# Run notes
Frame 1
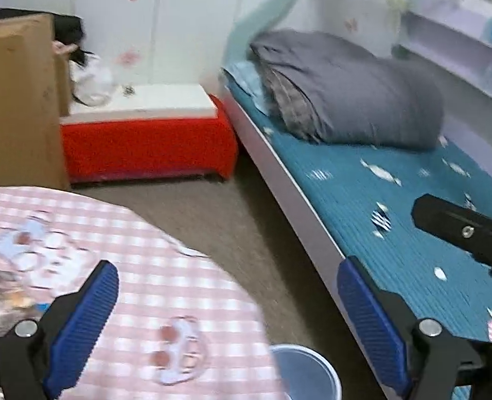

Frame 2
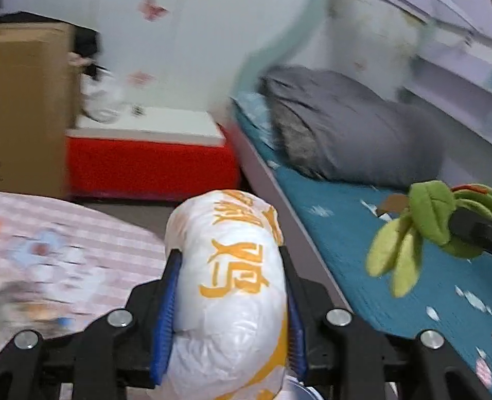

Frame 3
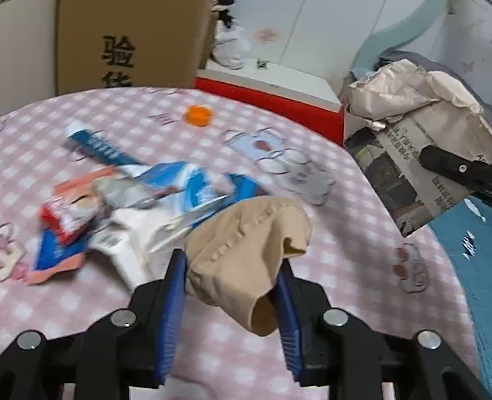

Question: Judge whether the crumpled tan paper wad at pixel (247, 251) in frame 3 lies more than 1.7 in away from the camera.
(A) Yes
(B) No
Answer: (A) Yes

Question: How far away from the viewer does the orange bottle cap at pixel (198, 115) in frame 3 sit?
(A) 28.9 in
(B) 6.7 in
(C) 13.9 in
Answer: (C) 13.9 in

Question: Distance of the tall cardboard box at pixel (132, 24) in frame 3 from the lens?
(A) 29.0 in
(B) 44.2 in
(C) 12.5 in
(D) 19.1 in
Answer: (A) 29.0 in

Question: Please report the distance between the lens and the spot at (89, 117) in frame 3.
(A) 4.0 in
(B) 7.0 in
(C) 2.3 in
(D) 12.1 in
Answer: (D) 12.1 in

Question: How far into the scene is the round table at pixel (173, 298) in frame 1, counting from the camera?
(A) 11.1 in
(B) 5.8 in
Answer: (A) 11.1 in

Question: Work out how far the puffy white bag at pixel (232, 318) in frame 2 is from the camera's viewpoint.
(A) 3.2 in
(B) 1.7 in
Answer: (A) 3.2 in

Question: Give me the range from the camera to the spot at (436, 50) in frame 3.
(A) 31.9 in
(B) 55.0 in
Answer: (B) 55.0 in

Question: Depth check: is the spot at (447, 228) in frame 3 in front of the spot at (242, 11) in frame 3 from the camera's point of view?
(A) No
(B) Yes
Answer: (B) Yes

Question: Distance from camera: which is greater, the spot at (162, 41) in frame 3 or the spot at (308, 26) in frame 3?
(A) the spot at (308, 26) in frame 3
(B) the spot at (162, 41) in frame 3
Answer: (A) the spot at (308, 26) in frame 3

